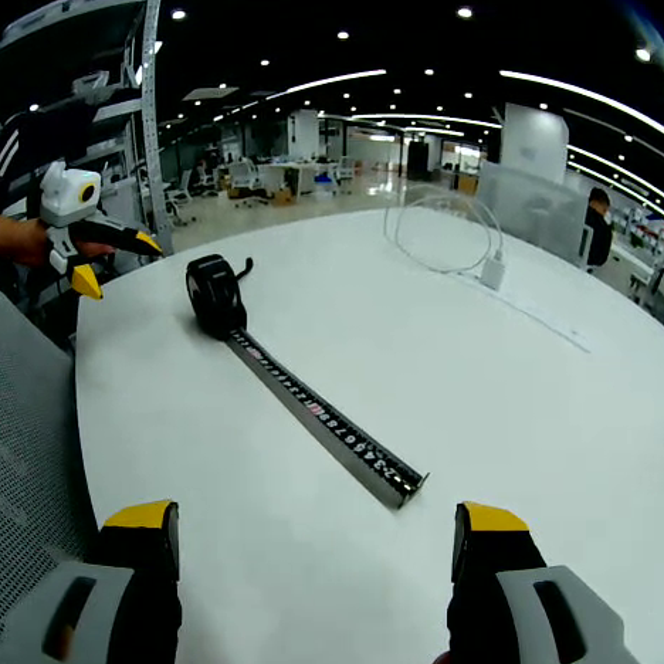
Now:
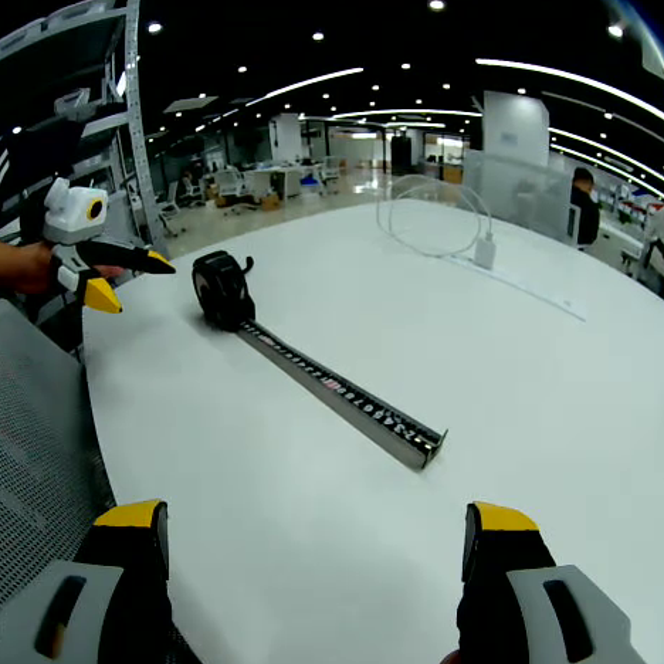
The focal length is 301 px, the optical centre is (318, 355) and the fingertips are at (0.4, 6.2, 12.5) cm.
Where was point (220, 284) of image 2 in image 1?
[211, 290]
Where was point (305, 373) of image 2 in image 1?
[290, 394]
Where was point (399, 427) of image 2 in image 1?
[379, 463]
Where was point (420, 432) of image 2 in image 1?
[400, 471]
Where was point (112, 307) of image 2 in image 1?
[94, 293]
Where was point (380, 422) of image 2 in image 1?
[361, 456]
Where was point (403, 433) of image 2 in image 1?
[383, 470]
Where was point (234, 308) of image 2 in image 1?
[225, 317]
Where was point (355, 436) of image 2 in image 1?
[334, 465]
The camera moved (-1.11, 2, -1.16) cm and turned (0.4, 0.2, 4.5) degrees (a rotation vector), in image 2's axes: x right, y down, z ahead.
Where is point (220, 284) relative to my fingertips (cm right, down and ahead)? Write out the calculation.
Match in image 1: (211, 290)
Lens distortion: small
With the camera's turn undone = (211, 290) rotated by (-0.4, -0.2, -4.5) degrees = (205, 301)
Parallax in y = 301 − 284 = 17 px
Pixels from centre = 301 − 355 = -54 px
Depth = (focal length × move down − pixels from centre × move ahead) ÷ parallax = (301 × 2 − (-54) × (-1.16)) ÷ 17 = (602 − 62.64) ÷ 17 = 539.36 ÷ 17 = 31.7 cm
Right of the camera ≈ -10.9 cm
Down from the camera ≈ -8.0 cm
Offset = (right, down, depth) − fingertips = (-10.9, -8.0, 31.7) − (0.4, 6.2, 12.5) = (-11.3, -14.2, 19.2) cm
Between the fingers? no
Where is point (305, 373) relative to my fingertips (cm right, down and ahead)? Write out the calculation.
Match in image 1: (290, 394)
Lens distortion: small
With the camera's turn undone = (290, 394) rotated by (-0.4, -0.2, -4.5) degrees = (292, 398)
Parallax in y = 398 − 373 = 25 px
Pixels from centre = 398 − 355 = 43 px
Depth = (focal length × move down − pixels from centre × move ahead) ÷ parallax = (301 × 2 − 43 × (-1.16)) ÷ 25 = (602 − (-49.88)) ÷ 25 = 651.88 ÷ 25 = 26.1 cm
Right of the camera = (x − centre x) × depth ÷ focal length = (305 − 318) × 26.1 ÷ 301 = -1.1 cm
Down from the camera = (y − centre y) × depth ÷ focal length = (373 − 355) × 26.1 ÷ 301 = 1.6 cm
Offset = (right, down, depth) − fingertips = (-1.1, 1.6, 26.1) − (0.4, 6.2, 12.5) = (-1.5, -4.6, 13.6) cm
Between the fingers? no
